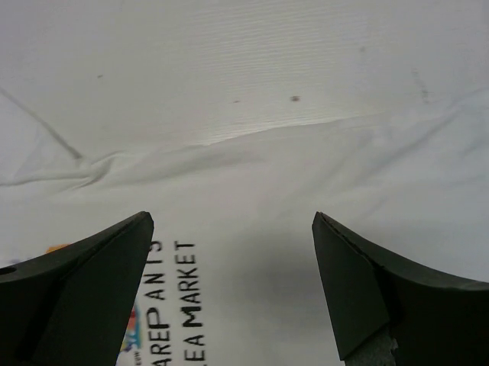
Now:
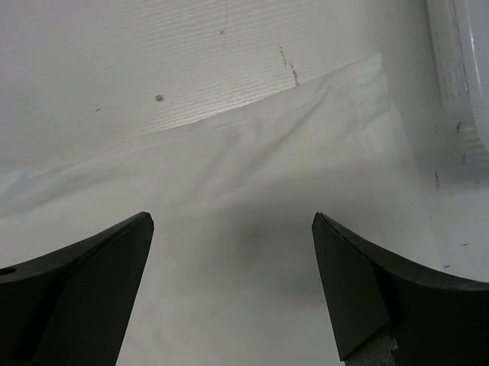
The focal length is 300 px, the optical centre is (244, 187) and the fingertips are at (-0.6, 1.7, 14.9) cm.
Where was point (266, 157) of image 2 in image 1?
[392, 161]
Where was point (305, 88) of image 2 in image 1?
[438, 105]
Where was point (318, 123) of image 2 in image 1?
[445, 138]
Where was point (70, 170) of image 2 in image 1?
[196, 151]
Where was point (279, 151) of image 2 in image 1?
[405, 157]
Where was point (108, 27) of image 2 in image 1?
[258, 34]
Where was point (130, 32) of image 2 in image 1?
[278, 41]
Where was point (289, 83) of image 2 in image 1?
[420, 100]
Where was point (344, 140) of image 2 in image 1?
[468, 156]
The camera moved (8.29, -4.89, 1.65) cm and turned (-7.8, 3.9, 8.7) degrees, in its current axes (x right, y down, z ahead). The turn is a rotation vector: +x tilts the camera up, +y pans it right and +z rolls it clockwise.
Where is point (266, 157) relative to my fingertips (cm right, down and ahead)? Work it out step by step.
Same point in image 1: (392, 161)
Lens distortion: small
Corrected for the turn = (392, 161) rotated by (7.8, -3.9, -8.7) degrees = (362, 100)
Parallax in x = 362 - 266 = 96 px
Pixels from centre = 362 - 244 = 118 px
Depth = (focal length * move right - pixels from centre * move ahead) / parallax = (300 * 8.29 - 118 * 1.65) / 96 = (2487 - 194.7) / 96 = 2292.3 / 96 = 23.9 cm
Right of the camera = (x - centre x) * depth / focal length = (266 - 244) * 23.9 / 300 = 1.8 cm
Down from the camera = (y - centre y) * depth / focal length = (157 - 187) * 23.9 / 300 = -2.4 cm
From the fingertips = (right, down, depth) - fingertips = (1.8, -2.4, 23.9) - (-0.6, 1.7, 14.9) = (2.4, -4.1, 9.0) cm
Between the fingers? no
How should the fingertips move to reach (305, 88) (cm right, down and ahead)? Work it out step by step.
Same point in image 1: (438, 105)
Lens distortion: small
Corrected for the turn = (438, 105) rotated by (7.8, -3.9, -8.7) degrees = (402, 36)
Parallax in x = 402 - 305 = 97 px
Pixels from centre = 402 - 244 = 158 px
Depth = (focal length * move right - pixels from centre * move ahead) / parallax = (300 * 8.29 - 158 * 1.65) / 97 = (2487 - 260.7) / 97 = 2226.3 / 97 = 23.0 cm
Right of the camera = (x - centre x) * depth / focal length = (305 - 244) * 23.0 / 300 = 4.7 cm
Down from the camera = (y - centre y) * depth / focal length = (88 - 187) * 23.0 / 300 = -7.6 cm
From the fingertips = (right, down, depth) - fingertips = (4.7, -7.6, 23.0) - (-0.6, 1.7, 14.9) = (5.3, -9.3, 8.1) cm
Between the fingers? no
